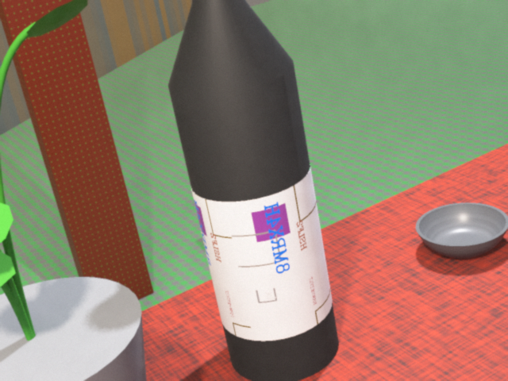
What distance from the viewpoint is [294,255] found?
0.598m

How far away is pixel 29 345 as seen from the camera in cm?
51.2

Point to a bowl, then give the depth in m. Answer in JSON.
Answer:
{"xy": [463, 228], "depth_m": 0.789}

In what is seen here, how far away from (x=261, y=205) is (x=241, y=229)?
0.023 metres

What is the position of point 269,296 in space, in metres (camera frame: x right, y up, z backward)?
(0.011, -0.076, -0.605)

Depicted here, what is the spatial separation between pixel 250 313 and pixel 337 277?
0.548 ft

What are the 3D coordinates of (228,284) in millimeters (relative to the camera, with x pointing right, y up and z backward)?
(-18, -68, -612)

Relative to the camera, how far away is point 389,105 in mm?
3394

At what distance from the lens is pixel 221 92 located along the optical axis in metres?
0.542

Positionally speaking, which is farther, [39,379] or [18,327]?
[18,327]

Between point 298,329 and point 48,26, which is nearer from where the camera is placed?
point 48,26

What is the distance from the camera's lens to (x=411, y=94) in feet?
11.371

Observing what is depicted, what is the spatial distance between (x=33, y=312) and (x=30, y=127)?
3564mm

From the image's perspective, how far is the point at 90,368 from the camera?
0.478m

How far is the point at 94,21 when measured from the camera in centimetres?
449.5

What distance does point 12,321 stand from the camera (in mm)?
541

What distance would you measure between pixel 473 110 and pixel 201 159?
2761mm

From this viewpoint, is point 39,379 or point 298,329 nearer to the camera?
point 39,379
